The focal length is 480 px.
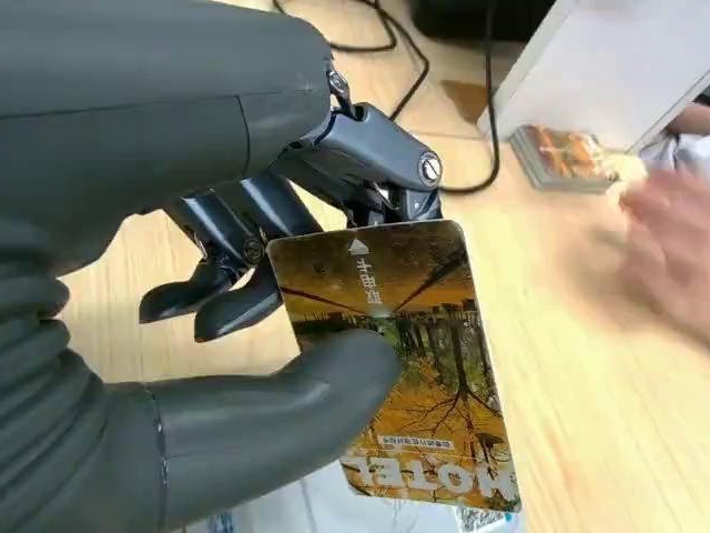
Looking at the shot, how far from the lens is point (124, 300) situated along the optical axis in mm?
221

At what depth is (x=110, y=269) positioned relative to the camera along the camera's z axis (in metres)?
0.227

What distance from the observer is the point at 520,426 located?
0.239m

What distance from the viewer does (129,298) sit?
223 millimetres

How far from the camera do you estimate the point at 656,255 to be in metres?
0.301

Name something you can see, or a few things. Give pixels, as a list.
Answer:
- card (412, 333)

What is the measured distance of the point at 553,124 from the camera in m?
0.390

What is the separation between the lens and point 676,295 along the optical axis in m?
0.304
